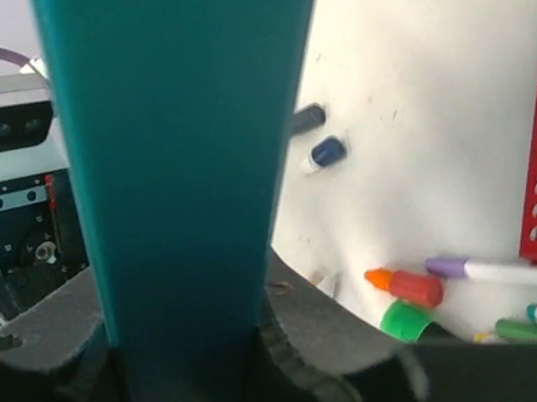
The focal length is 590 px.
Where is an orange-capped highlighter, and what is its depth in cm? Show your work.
Position in the image: (411, 287)
Opposite edges: (364, 273), (442, 295)
Apparent size = √((442 - 364)² + (295 - 273)²) = 81 px
True size ≈ 5.8 cm
Depth = focal length × true size / apparent size = 590 × 5.8 / 81 = 42.2 cm
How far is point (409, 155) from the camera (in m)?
0.467
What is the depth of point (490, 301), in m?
0.373
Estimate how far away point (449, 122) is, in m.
0.448
